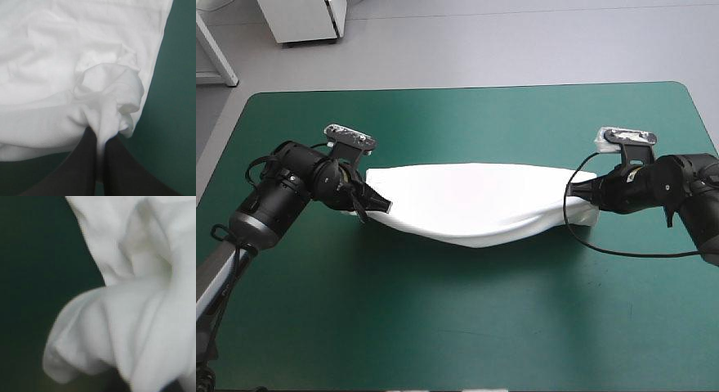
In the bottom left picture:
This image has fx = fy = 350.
What's the distance from my viewpoint to the spot at pixel (24, 302)?
0.298 meters
Let me know the depth of the spot at pixel (104, 245).
0.277 meters
Depth to the spot at pixel (51, 326), please.
0.290 meters
is the camera less than 0.41 meters away from the spot at pixel (37, 370)
yes
Looking at this photo, what's the depth of the spot at pixel (56, 309)?
0.290 meters
Looking at this photo, what's the depth of the spot at pixel (8, 281)?
0.303 meters
Check whether the distance from the camera to the spot at pixel (60, 222) is below 0.1 meters.
no
